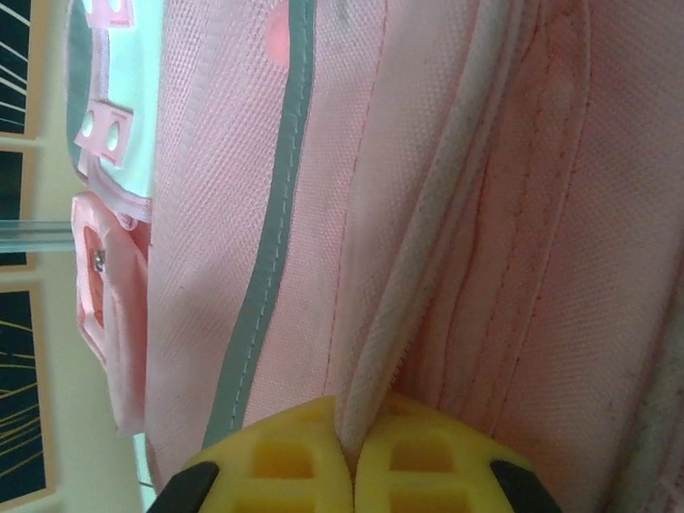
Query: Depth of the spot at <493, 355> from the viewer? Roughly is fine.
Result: 8 cm
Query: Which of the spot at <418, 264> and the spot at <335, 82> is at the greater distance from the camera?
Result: the spot at <335, 82>
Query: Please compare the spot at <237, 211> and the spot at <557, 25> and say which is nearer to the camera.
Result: the spot at <557, 25>
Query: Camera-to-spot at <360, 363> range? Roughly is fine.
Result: 7 cm
